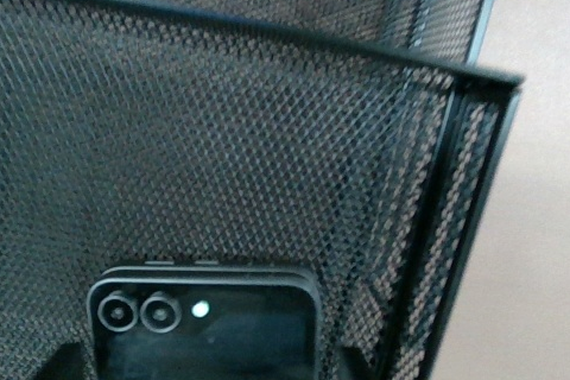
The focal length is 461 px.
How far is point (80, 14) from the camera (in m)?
0.251
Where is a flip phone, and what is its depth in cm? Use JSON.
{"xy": [207, 375], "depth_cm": 14.7}
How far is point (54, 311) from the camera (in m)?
0.294
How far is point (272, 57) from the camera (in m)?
0.258
